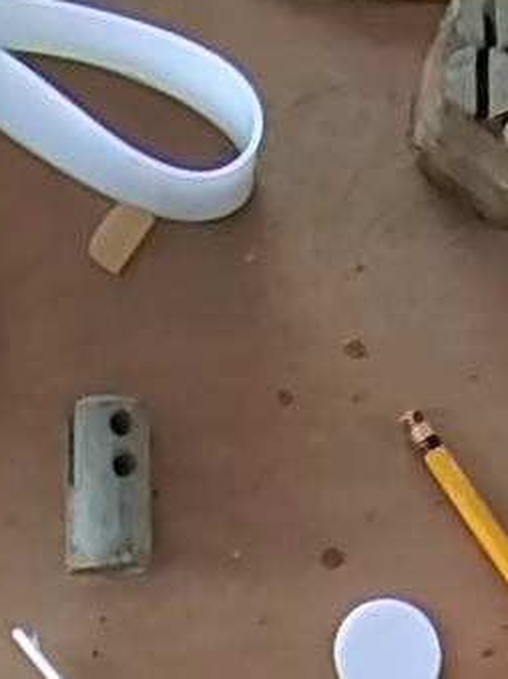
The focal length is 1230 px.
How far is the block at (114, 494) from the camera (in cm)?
37.3
